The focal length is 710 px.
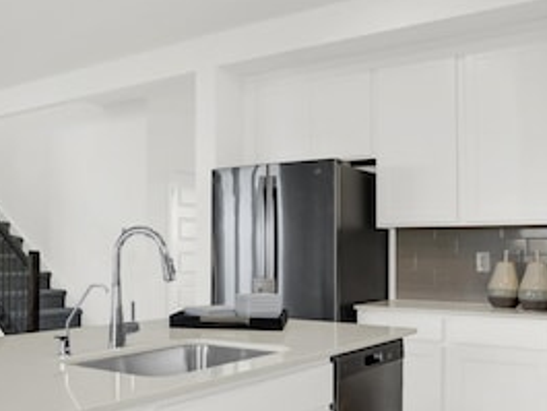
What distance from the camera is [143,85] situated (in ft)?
17.6

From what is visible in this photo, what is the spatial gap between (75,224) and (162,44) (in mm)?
3334

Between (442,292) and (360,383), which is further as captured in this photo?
(442,292)

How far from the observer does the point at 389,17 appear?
4.28 metres

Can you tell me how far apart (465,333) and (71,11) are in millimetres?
2975

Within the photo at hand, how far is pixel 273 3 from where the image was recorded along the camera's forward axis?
4381 millimetres

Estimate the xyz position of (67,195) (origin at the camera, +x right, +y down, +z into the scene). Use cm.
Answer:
(-236, -12, 790)

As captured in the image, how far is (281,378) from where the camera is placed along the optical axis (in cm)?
215

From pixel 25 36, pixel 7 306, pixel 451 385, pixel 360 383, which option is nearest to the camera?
pixel 360 383

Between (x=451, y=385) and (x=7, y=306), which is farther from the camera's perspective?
(x=7, y=306)

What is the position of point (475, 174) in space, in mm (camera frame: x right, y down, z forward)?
(1111, -165, 4303)

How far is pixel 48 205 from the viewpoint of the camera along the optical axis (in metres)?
8.09

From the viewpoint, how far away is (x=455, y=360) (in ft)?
13.3

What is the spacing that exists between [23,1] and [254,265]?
6.95ft

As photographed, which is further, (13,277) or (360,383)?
(13,277)

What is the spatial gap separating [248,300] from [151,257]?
4.31 meters

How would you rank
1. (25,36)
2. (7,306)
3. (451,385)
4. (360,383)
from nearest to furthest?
(360,383), (451,385), (25,36), (7,306)

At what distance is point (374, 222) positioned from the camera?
15.2ft

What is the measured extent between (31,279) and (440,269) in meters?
3.59

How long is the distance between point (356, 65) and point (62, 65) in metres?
2.35

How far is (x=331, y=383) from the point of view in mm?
2427

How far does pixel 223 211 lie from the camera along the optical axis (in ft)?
15.1

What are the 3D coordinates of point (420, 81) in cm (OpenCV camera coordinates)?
(84, -73, 448)
